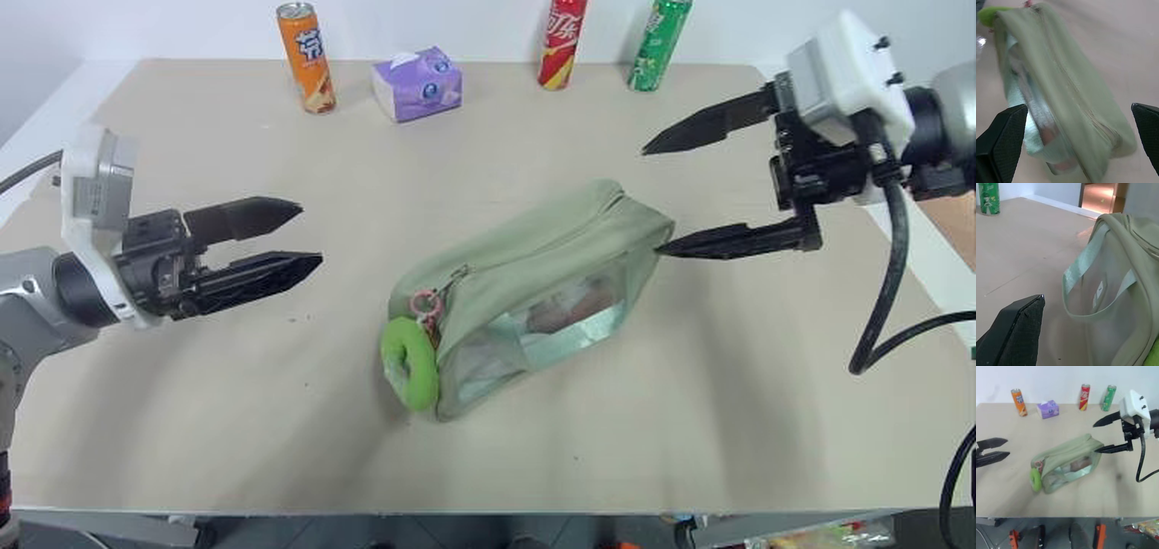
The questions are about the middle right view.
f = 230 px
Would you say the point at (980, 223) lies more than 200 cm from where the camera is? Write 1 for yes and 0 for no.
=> 0
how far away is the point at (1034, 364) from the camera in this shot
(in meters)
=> 0.086 m
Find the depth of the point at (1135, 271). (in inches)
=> 7.8 in
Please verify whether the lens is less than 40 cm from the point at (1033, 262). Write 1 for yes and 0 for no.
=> 0
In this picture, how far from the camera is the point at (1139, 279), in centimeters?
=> 19.1 cm
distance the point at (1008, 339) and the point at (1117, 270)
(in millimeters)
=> 180 mm
